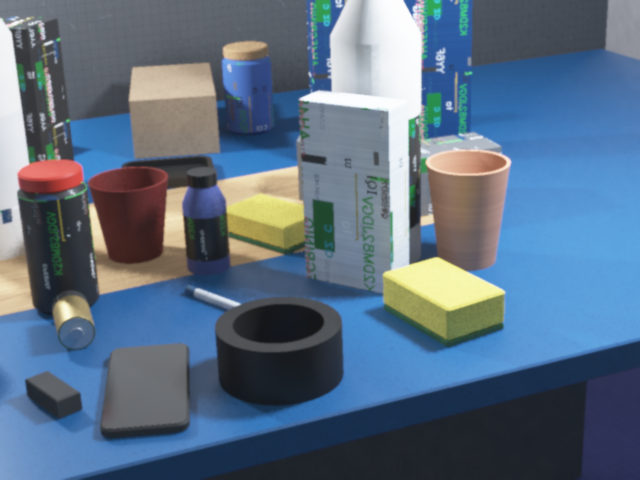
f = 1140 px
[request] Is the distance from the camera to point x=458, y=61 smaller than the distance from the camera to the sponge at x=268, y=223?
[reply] no
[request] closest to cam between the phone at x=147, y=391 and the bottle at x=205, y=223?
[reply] the phone
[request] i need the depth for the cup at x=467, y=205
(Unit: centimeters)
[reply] 111.5 cm
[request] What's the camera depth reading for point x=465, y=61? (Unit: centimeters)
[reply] 145.9 cm
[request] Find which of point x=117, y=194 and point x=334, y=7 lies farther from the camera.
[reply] point x=334, y=7
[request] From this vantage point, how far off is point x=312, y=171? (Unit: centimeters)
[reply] 110.0 cm
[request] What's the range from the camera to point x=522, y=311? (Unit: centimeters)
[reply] 105.7 cm
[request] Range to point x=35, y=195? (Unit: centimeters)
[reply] 103.8 cm
